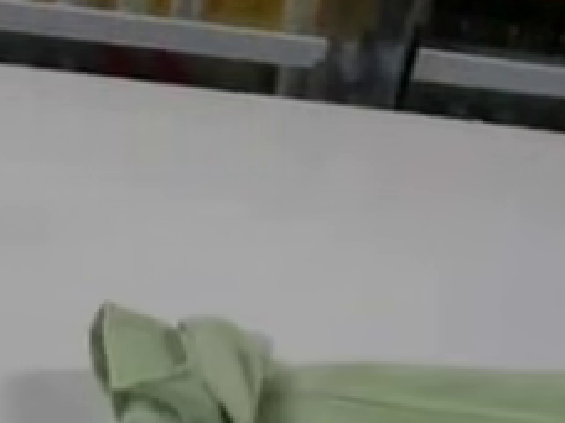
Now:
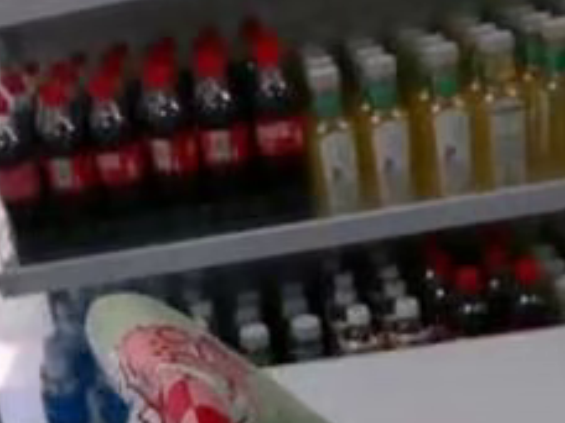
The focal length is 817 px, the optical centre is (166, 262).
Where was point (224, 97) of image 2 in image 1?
out of view
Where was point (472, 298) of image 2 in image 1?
hidden
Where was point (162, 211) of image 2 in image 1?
out of view
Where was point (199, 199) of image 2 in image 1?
out of view
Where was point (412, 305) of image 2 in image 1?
hidden
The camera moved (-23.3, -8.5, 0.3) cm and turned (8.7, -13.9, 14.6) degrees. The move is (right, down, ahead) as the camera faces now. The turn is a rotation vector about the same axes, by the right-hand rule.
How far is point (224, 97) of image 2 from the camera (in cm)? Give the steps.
In image 1: out of view, so can't triangulate
Estimated depth ≈ 105.3 cm
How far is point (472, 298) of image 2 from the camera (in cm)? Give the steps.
In image 1: hidden, so can't triangulate
Estimated depth ≈ 112.1 cm
